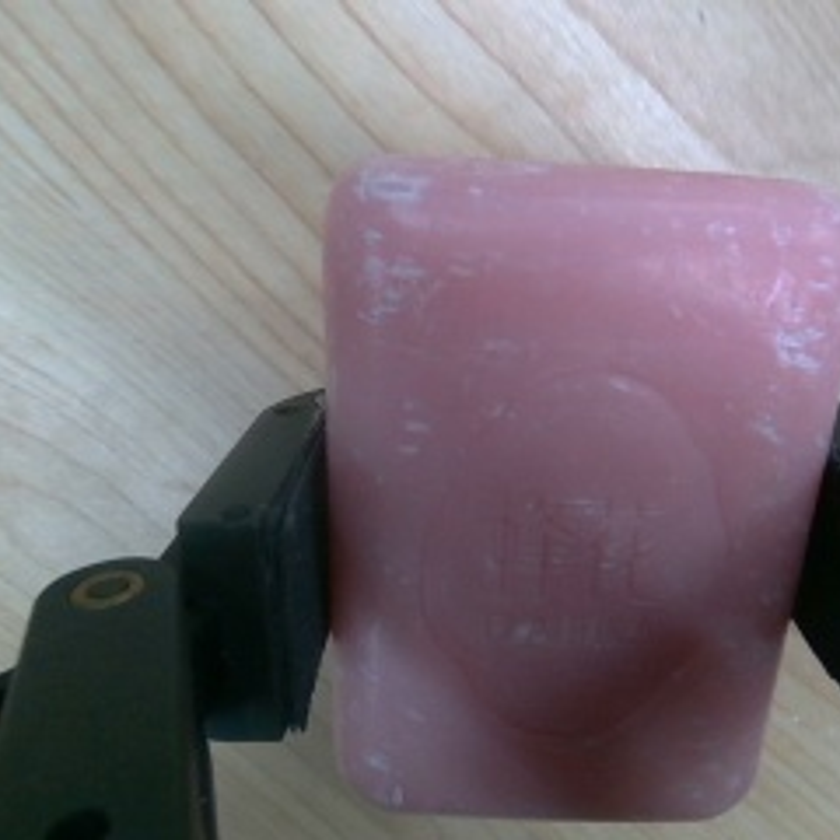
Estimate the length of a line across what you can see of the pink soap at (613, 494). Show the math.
True size ≈ 4.9 cm
Endpoints: (329, 480), (811, 504)
Size in pixels = √((811 − 329)² + (504 − 480)²) = 483 px
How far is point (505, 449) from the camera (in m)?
0.071
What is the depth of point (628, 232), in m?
0.066
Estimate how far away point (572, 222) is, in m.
0.066
